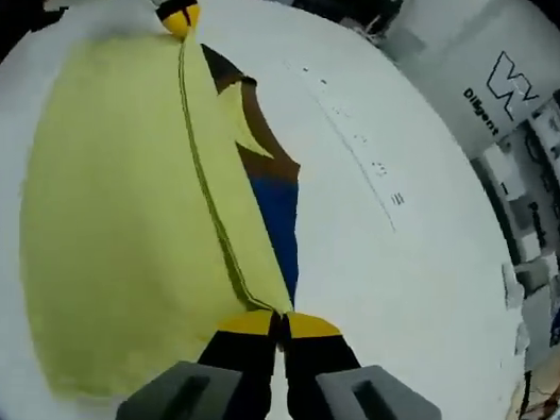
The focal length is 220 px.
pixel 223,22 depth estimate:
29.3 centimetres
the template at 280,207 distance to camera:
16.4 centimetres
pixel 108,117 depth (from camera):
13.4 centimetres
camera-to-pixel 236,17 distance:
32.5 centimetres
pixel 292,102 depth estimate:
24.0 centimetres
